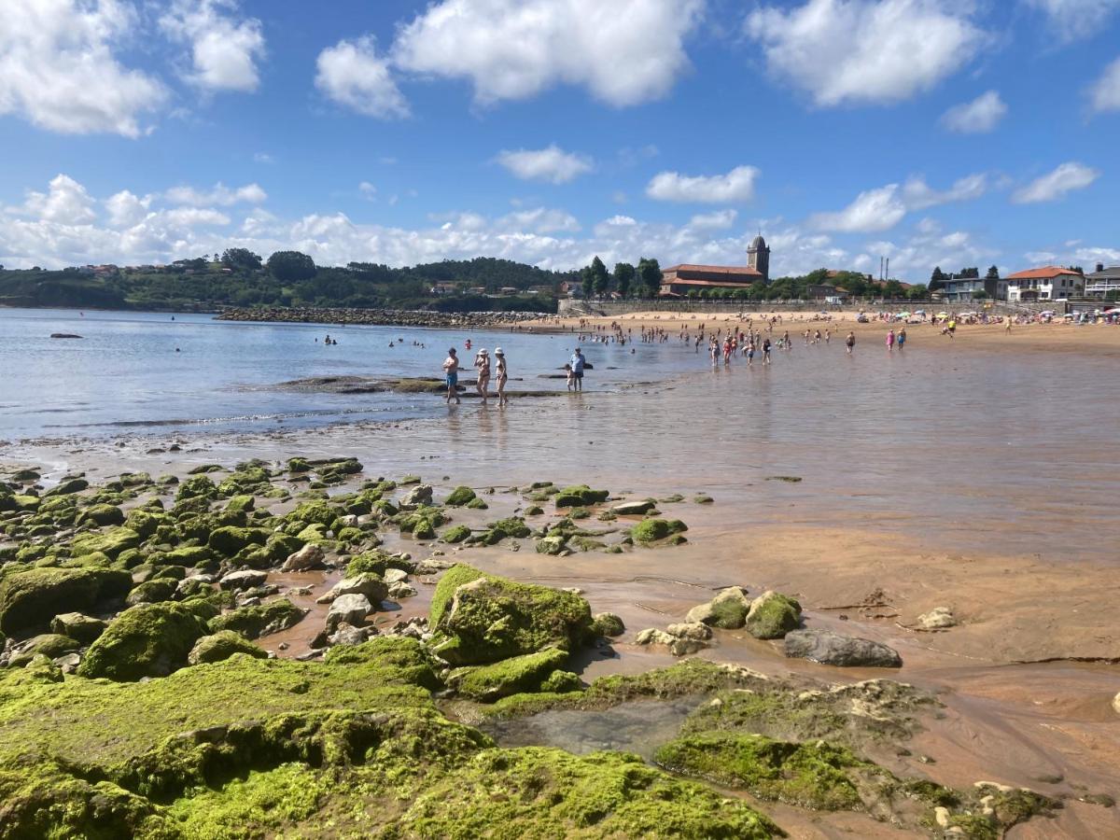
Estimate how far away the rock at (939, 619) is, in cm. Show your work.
Endpoints: (917, 624), (955, 615)
Real size: about 34.4 cm
Apparent size = sqrt((955 - 917)^2 + (624 - 615)^2) = 39 px
Focal length: about 720 px
Depth = focal length * real size / apparent size = 720 * 34.4 / 39 = 635.1 cm
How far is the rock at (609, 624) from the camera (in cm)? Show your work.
Endpoints: (592, 625), (624, 624)
Real size: about 28.8 cm
Apparent size = sqrt((624 - 592)^2 + (625 - 624)^2) = 32 px
Depth = focal length * real size / apparent size = 720 * 28.8 / 32 = 648.0 cm
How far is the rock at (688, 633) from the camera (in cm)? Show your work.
Endpoints: (666, 628), (712, 633)
Real size: about 40.0 cm
Apparent size = sqrt((712 - 666)^2 + (633 - 628)^2) = 46 px
Depth = focal length * real size / apparent size = 720 * 40.0 / 46 = 626.1 cm
